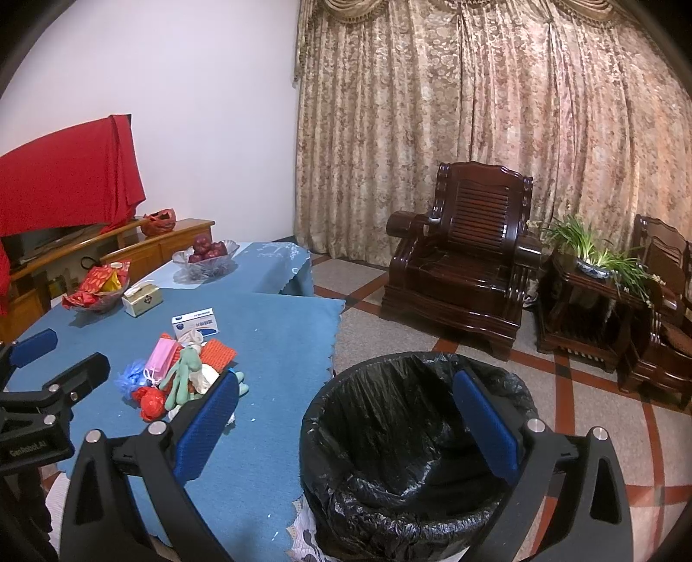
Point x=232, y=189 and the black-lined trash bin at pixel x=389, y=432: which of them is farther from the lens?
Point x=232, y=189 lies farther out.
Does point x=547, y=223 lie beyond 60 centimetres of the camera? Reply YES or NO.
YES
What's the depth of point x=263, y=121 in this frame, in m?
2.049 metres.
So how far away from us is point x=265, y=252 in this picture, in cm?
Somewhere near 112.3 centimetres.
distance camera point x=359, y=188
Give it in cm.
About 228.1 centimetres.
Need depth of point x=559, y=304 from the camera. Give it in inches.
Close to 43.3 inches.
